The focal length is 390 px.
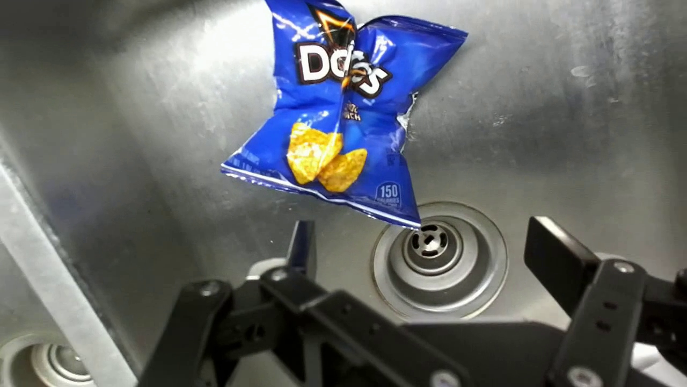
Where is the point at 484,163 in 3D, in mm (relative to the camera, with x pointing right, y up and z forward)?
(108, 20, 308)

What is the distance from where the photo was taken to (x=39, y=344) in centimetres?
38.4

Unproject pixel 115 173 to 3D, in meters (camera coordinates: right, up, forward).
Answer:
(-0.145, 0.009, 0.244)

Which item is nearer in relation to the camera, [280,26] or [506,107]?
[280,26]

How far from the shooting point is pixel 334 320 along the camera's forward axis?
0.086 metres

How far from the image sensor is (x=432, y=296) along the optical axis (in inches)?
14.31

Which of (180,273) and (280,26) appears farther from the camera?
(180,273)

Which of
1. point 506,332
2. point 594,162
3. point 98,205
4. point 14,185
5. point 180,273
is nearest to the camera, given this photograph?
point 506,332

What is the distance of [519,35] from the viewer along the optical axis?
0.276 m

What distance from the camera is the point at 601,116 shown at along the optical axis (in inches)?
11.48

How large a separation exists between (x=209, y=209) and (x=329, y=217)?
9.7 centimetres

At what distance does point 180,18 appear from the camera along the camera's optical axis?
0.273 metres

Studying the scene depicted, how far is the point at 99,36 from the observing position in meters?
0.255

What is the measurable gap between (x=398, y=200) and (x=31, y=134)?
20.3 cm

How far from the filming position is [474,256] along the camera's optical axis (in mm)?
350

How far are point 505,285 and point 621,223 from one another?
105 mm

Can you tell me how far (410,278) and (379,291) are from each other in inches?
1.39

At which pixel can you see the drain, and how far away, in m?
(429, 252), 0.360 m
